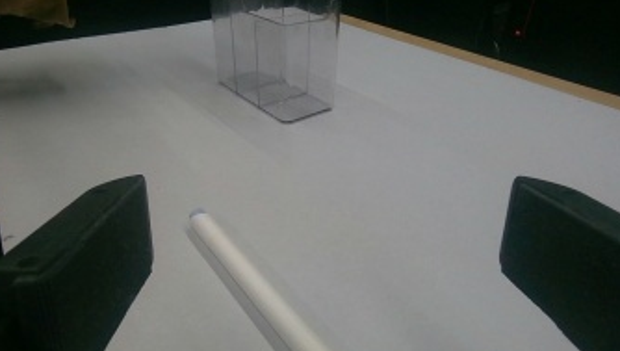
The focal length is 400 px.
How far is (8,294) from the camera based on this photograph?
0.165 ft

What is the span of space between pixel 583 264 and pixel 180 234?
0.204 metres

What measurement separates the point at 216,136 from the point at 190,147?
0.027 metres

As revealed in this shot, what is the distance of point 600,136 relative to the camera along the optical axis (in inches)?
14.29

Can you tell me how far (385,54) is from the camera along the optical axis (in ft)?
1.741

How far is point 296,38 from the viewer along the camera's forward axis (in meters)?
0.317

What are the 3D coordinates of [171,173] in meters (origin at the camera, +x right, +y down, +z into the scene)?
(-0.101, -0.001, 0.289)

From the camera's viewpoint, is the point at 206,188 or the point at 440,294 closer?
the point at 440,294

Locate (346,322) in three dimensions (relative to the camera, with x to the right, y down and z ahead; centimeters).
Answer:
(1.7, 7.0, 19.4)

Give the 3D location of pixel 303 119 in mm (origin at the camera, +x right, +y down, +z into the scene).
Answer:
(-7, -51, 371)

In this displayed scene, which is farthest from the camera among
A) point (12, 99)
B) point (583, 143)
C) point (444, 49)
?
point (444, 49)

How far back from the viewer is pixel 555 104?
0.415m

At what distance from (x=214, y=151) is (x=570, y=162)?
279 mm

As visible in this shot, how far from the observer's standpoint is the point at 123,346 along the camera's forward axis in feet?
0.575

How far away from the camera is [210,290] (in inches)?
8.05

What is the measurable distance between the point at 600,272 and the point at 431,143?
277mm

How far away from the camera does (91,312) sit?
63 millimetres

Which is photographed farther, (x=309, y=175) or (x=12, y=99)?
(x=12, y=99)

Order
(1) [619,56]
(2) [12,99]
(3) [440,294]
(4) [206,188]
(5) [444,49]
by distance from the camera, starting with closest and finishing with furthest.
(3) [440,294]
(4) [206,188]
(2) [12,99]
(5) [444,49]
(1) [619,56]

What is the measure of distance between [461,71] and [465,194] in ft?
0.819

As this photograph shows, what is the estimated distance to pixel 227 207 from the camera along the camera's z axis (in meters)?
0.260

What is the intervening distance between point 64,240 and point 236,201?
207mm

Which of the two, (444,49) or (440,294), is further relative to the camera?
(444,49)
